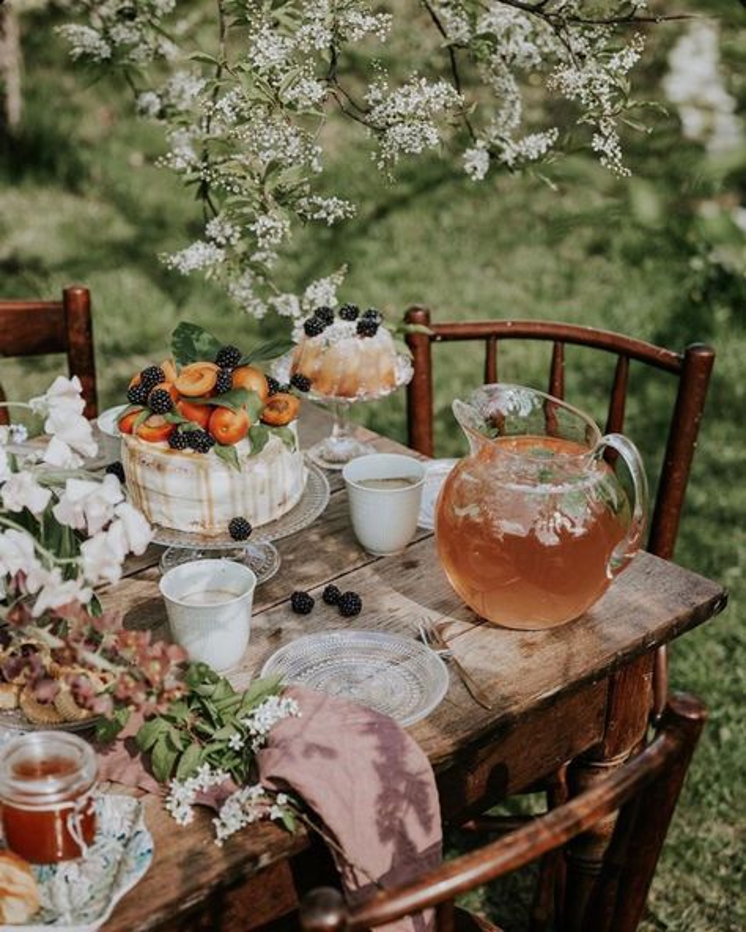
I need the width of the white ceramic cup at <210, 610>.
a) 0.04 m
b) 0.08 m
c) 0.15 m
Answer: b) 0.08 m
Can you estimate how wide the glass pitcher actually is?
a) 0.45 m
b) 0.20 m
c) 0.30 m
Answer: b) 0.20 m
Please identify which of the wooden chair at <601, 342> and the white ceramic cup at <210, 610> is nearest the camera.
a) the white ceramic cup
b) the wooden chair
Answer: a) the white ceramic cup
Checking: how far is the glass pitcher from my camera right now?
a) 1.72 m
b) 2.45 m
Answer: a) 1.72 m
how far apart the glass pitcher at <537, 510> and the white ceramic cup at <210, 610>
a) 1.03 m
b) 0.31 m
c) 0.57 m
d) 0.17 m
Answer: b) 0.31 m
how long the pressed glass plate at <365, 671> is?
a) 0.06 m
b) 0.28 m
c) 0.16 m
d) 0.10 m
Answer: c) 0.16 m
From where this photo was taken, how far away is the glass cake stand at <260, 537>?
a) 1.81 m
b) 3.82 m
Answer: a) 1.81 m
